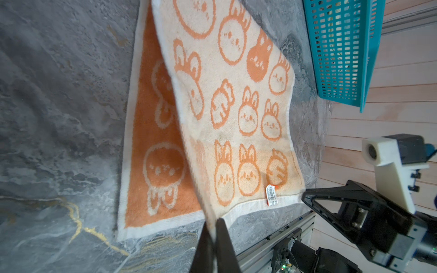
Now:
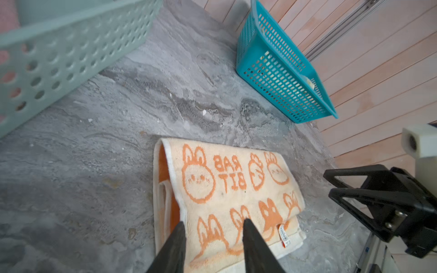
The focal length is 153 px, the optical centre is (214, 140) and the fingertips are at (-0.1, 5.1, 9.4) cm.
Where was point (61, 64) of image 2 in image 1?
out of view
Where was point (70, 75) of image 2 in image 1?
out of view
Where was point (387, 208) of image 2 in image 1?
[352, 206]
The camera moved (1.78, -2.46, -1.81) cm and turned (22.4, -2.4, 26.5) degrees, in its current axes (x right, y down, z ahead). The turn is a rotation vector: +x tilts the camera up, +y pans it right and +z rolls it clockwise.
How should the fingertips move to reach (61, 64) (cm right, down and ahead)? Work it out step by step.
In image 1: out of view, so can't triangulate
Depth ≈ 12.2 cm
Right of the camera ≈ -12.2 cm
Down from the camera ≈ -5.7 cm
Offset = (right, down, depth) - fingertips = (-12.2, -5.7, 12.2) - (-0.1, 5.1, 9.4) = (-12.1, -10.8, 2.8) cm
Between the fingers? no
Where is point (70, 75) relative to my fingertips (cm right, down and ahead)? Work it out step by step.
In image 1: out of view, so can't triangulate
Depth ≈ 14.1 cm
Right of the camera ≈ -13.3 cm
Down from the camera ≈ -5.7 cm
Offset = (right, down, depth) - fingertips = (-13.3, -5.7, 14.1) - (-0.1, 5.1, 9.4) = (-13.2, -10.8, 4.7) cm
Between the fingers? no
